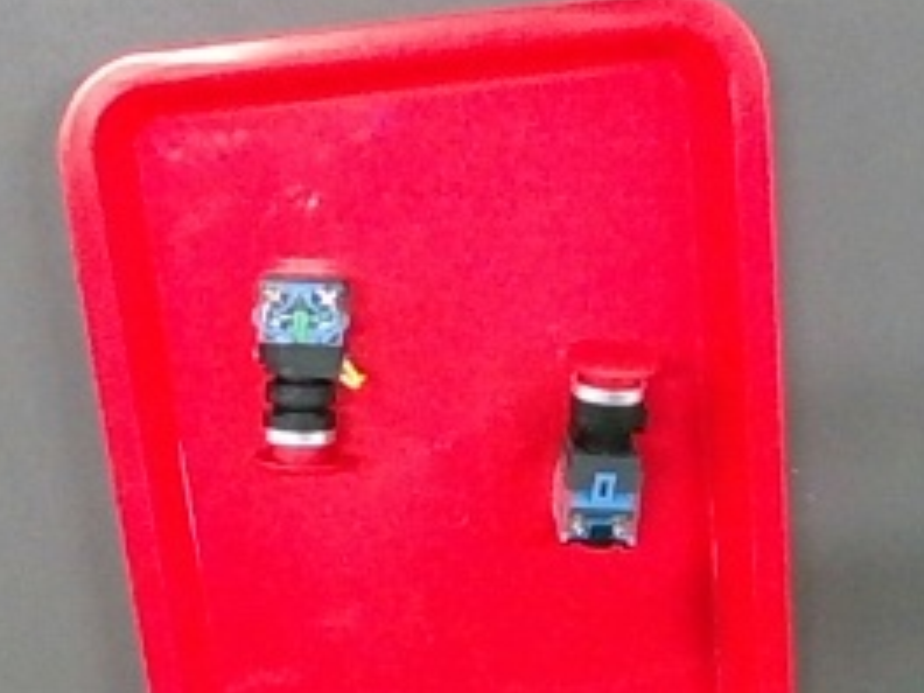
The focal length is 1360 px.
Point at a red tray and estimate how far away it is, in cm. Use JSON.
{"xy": [383, 652], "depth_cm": 58.7}
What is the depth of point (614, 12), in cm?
50.1
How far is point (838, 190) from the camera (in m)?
0.538
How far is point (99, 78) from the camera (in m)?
0.503
